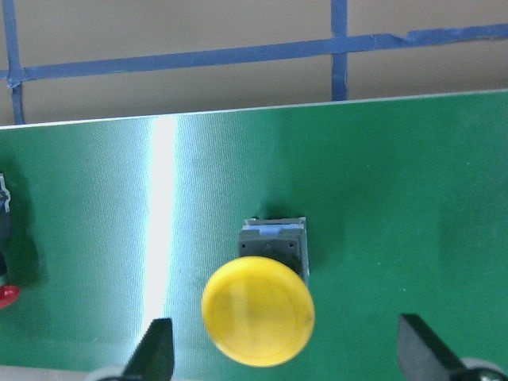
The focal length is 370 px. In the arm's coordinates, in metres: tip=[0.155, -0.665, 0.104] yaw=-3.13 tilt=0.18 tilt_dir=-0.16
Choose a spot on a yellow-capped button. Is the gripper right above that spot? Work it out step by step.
Yellow-capped button: at (256, 305)
Where the gripper would land: (282, 323)
Offset right in the picture ≈ -0.010 m
Offset up in the picture ≈ 0.011 m
Picture right, in the arm's axes = (cos(yaw), sin(yaw)) = (cos(-3.13), sin(-3.13)) = (-1.000, -0.012)
Picture up, in the arm's axes = (-sin(yaw), cos(yaw)) = (0.012, -1.000)
Move = offset right × picture right + offset up × picture up = -0.010 × (-1.000, -0.012) + 0.011 × (0.012, -1.000) = (0.010, -0.011) m
Goal = tip + move = (0.155, -0.665) + (0.010, -0.011) = (0.165, -0.676) m
Distance to move = √(0.010² + (-0.011)²) = 0.015 m
Lined up (within 0.02 m)? 0.015 < 0.02, so yes
